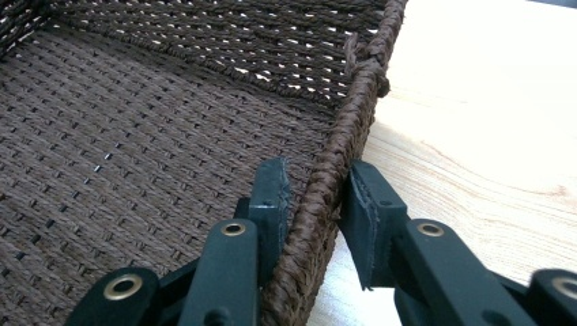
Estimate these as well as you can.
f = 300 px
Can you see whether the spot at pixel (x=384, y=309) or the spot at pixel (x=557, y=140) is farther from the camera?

spot at pixel (x=557, y=140)

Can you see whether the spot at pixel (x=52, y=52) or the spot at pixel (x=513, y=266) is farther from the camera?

spot at pixel (x=52, y=52)

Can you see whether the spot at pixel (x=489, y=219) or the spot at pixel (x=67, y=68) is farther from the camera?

spot at pixel (x=67, y=68)

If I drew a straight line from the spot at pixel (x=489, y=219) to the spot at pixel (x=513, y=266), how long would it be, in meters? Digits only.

0.031

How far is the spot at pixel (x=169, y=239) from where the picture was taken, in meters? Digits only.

0.189

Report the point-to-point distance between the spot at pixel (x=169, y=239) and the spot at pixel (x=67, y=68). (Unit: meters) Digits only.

0.207

